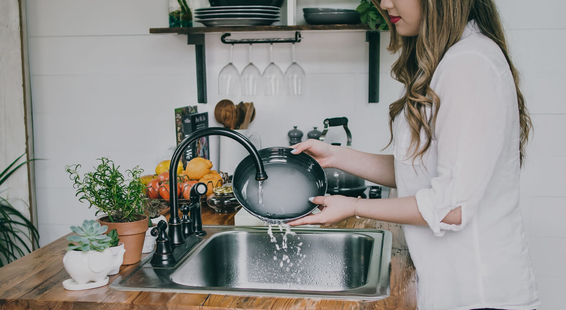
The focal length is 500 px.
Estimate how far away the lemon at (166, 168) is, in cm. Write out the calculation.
Edges: (155, 167), (183, 166)
Actual size parallel to the image plane ≈ 11.0 cm
Size in the image = sqrt((183 - 155)^2 + (167 - 166)^2) = 28 px
Distance from the camera = focal length * actual size / size in the image = 500 * 11.0 / 28 = 196.4 cm
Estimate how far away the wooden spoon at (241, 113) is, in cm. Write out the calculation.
Edges: (239, 102), (239, 128)
Actual size parallel to the image plane ≈ 12.1 cm
Size in the image = 128 - 102 = 26 px
Distance from the camera = focal length * actual size / size in the image = 500 * 12.1 / 26 = 232.7 cm
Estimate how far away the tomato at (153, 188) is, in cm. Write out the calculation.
Edges: (153, 179), (153, 199)
Actual size parallel to the image plane ≈ 7.4 cm
Size in the image = 199 - 179 = 20 px
Distance from the camera = focal length * actual size / size in the image = 500 * 7.4 / 20 = 185.0 cm
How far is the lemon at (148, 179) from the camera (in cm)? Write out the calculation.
Edges: (139, 179), (156, 176)
Actual size parallel to the image plane ≈ 7.0 cm
Size in the image = sqrt((156 - 139)^2 + (179 - 176)^2) = 17 px
Distance from the camera = focal length * actual size / size in the image = 500 * 7.0 / 17 = 205.9 cm
